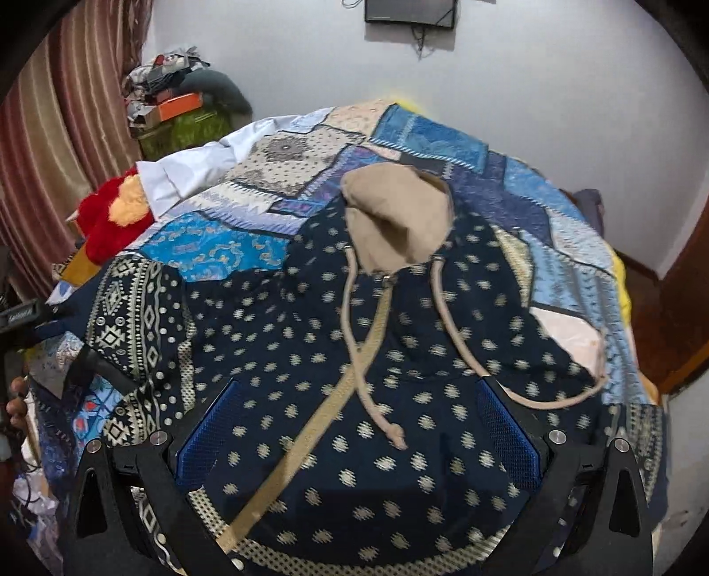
the spot at pixel [167, 294] depth value (cm) = 29
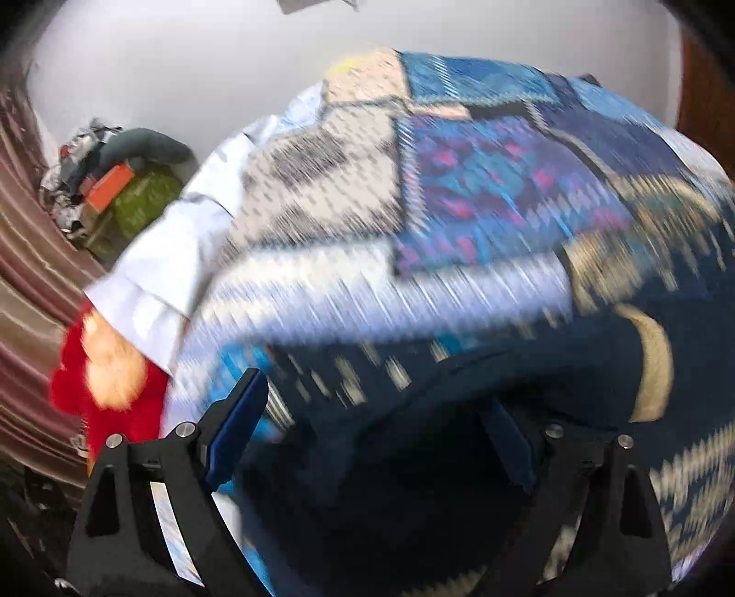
the spot at pixel [432, 278] depth value (cm) = 20
